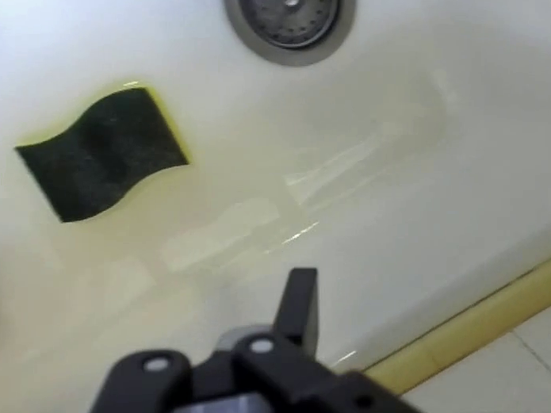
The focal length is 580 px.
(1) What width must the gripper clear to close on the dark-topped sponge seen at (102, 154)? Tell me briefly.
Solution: Probably around 7.0 cm.
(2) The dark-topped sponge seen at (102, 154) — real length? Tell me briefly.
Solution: close to 11.3 cm
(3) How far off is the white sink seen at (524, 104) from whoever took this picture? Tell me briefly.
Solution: I'd say 46.0 cm.
